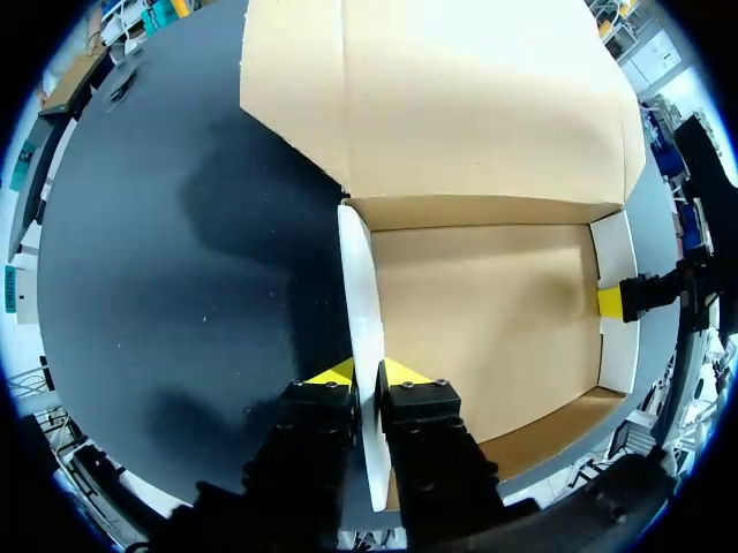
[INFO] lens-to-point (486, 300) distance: 12.6 cm
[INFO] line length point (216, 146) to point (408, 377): 16.9 cm
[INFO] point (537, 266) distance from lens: 12.8 cm
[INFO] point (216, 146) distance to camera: 11.8 cm
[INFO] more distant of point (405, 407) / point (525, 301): point (525, 301)
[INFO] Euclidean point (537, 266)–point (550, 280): 1.5 cm
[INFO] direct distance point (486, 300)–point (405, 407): 8.5 cm
